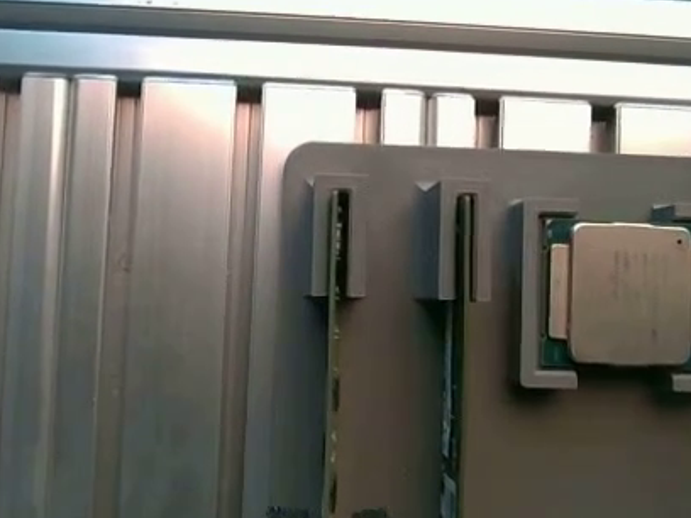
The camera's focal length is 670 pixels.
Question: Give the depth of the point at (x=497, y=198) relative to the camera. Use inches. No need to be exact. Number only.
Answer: 9

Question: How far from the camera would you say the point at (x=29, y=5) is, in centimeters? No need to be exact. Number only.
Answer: 22

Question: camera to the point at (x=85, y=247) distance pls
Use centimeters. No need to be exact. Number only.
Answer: 21

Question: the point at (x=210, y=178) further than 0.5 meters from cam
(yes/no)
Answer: no

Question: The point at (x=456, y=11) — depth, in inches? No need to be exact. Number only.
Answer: 9

